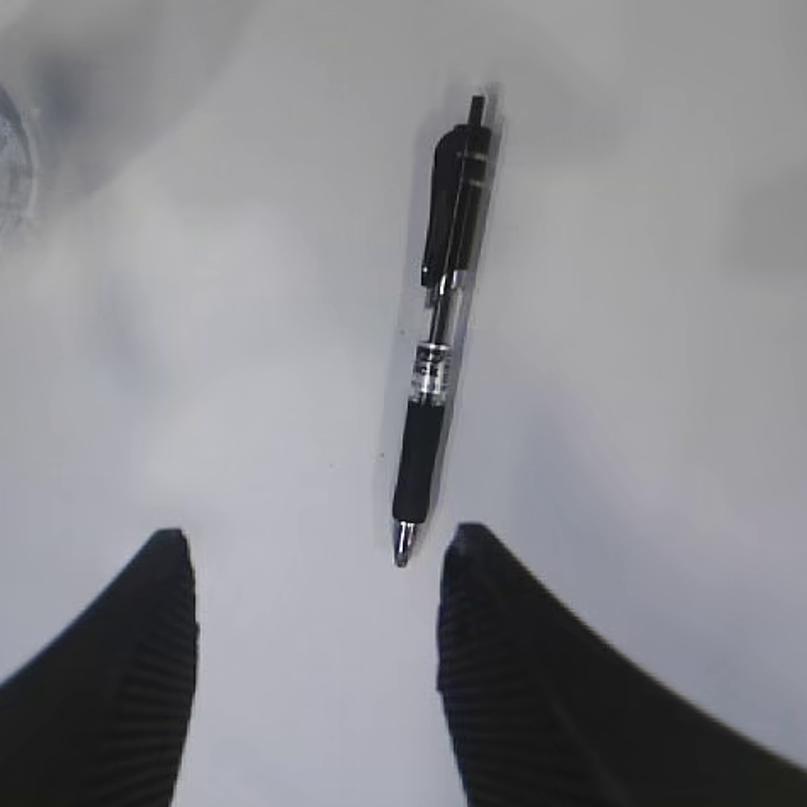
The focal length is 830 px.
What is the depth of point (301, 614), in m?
0.286
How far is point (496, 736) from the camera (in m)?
0.090
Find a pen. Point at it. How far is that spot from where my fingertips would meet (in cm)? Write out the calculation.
Where the fingertips would meet: at (310, 549), depth: about 12.1 cm
Pen: at (461, 162), depth: about 24.9 cm
Forward = object depth - fingertip depth = 24.9 - 12.1 = 12.8 cm
Right of the fingertips: about 4.4 cm
Down from the fingertips: about -8.9 cm
Distance = sqrt(forward^2 + right^2 + down^2) = sqrt(12.8^2 + 4.4^2 + (-8.9)^2) = 16.2 cm
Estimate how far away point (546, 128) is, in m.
0.251
